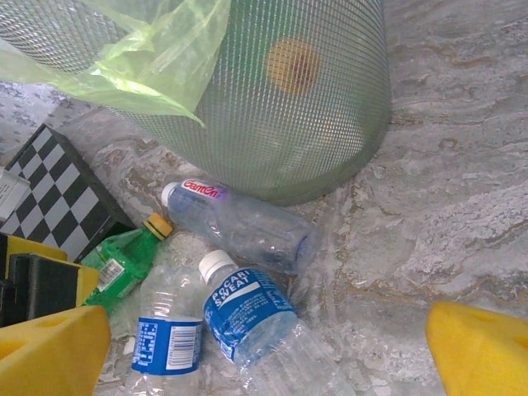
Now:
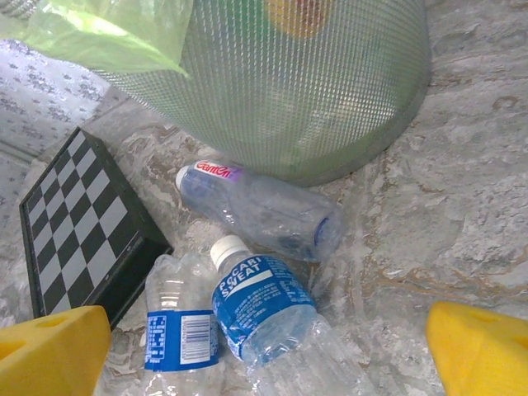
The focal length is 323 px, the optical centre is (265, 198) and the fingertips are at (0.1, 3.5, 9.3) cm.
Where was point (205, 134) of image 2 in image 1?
[200, 162]
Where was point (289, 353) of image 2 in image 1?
[278, 353]
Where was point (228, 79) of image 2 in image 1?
[227, 121]
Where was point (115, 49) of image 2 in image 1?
[142, 101]
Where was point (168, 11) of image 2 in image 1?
[194, 78]
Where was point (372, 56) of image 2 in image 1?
[347, 106]
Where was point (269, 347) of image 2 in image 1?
[260, 348]
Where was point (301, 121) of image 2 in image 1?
[284, 155]
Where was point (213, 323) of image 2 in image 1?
[198, 334]
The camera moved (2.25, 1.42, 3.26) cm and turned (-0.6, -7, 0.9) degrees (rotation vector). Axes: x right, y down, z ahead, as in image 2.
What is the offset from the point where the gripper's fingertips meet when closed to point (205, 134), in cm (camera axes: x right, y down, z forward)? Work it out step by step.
In image 1: (200, 162)
Lens distortion: small
Without the rotation = (200, 162) rotated by (0.6, 7, -0.9) degrees = (240, 160)
Disparity in x = 240 - 205 = 35 px
Pixels from centre = 240 - 265 = -25 px
Depth = (focal length × move right - pixels from centre × move ahead) / disparity = (323 × 2.25 - (-25) × 3.26) / 35 = (726.75 - (-81.5)) / 35 = 808.25 / 35 = 23.1 cm
Right of the camera = (x - centre x) × depth / focal length = (205 - 265) × 23.1 / 323 = -4.3 cm
Down from the camera = (y - centre y) × depth / focal length = (134 - 198) × 23.1 / 323 = -4.6 cm
Offset = (right, down, depth) - fingertips = (-4.3, -4.6, 23.1) - (0.1, 3.5, 9.3) = (-4.4, -8.1, 13.8) cm
Between the fingers? no
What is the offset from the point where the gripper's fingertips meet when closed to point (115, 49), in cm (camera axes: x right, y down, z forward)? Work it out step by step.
In image 1: (142, 101)
Lens distortion: small
Without the rotation = (142, 101) rotated by (0.6, 7, -0.9) degrees = (184, 103)
Disparity in x = 184 - 115 = 69 px
Pixels from centre = 184 - 265 = -81 px
Depth = (focal length × move right - pixels from centre × move ahead) / disparity = (323 × 2.25 - (-81) × 3.26) / 69 = (726.75 - (-264.06)) / 69 = 990.81 / 69 = 14.4 cm
Right of the camera = (x - centre x) × depth / focal length = (115 - 265) × 14.4 / 323 = -6.7 cm
Down from the camera = (y - centre y) × depth / focal length = (49 - 198) × 14.4 / 323 = -6.6 cm
Offset = (right, down, depth) - fingertips = (-6.7, -6.6, 14.4) - (0.1, 3.5, 9.3) = (-6.8, -10.1, 5.1) cm
Between the fingers? no
